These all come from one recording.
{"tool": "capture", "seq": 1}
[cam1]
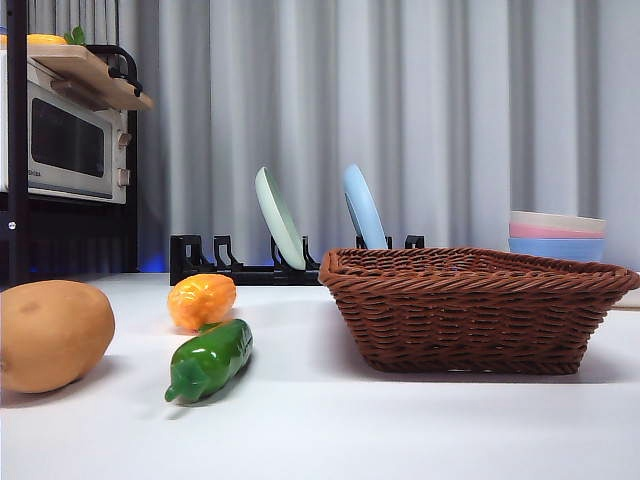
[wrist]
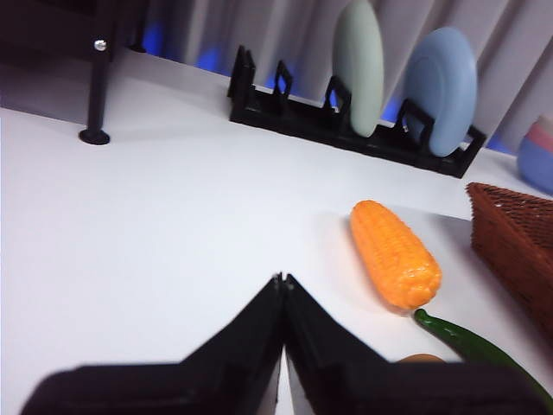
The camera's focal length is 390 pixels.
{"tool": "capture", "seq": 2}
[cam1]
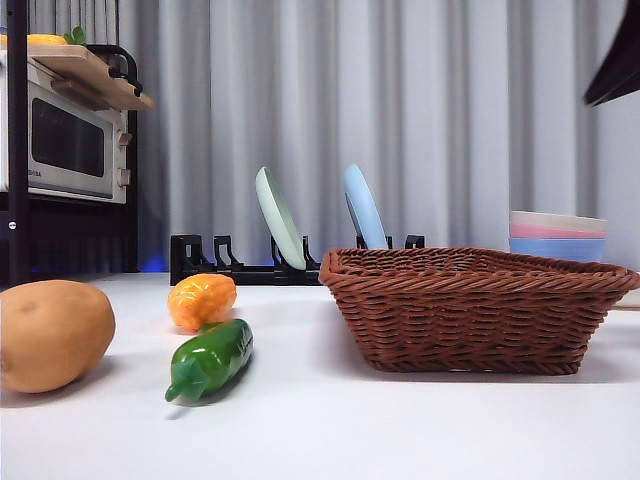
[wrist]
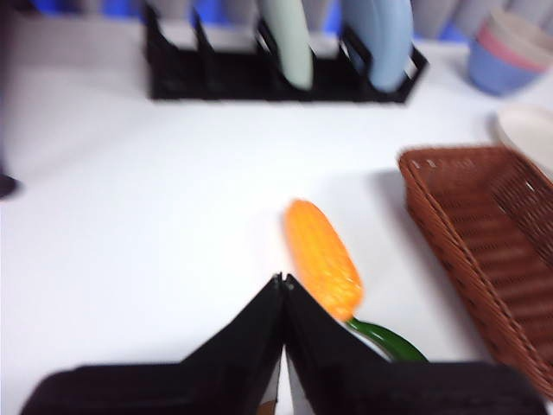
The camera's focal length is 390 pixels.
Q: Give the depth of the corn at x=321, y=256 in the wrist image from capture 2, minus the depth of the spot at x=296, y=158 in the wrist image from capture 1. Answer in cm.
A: -16.7
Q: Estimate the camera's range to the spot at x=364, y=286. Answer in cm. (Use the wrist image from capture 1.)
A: 33.6
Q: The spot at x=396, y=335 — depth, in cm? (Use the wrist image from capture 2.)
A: 34.4
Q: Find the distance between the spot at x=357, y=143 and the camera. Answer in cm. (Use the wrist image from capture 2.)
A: 55.3
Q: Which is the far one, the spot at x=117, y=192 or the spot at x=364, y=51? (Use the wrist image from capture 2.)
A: spot at x=364, y=51
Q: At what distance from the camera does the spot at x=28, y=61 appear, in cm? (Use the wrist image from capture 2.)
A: 50.9
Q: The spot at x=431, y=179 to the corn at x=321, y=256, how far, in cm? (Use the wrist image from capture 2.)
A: 22.2
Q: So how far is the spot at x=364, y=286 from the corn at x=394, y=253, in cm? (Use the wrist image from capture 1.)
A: 4.3
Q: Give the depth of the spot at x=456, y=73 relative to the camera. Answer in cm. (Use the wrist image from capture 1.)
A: 55.7
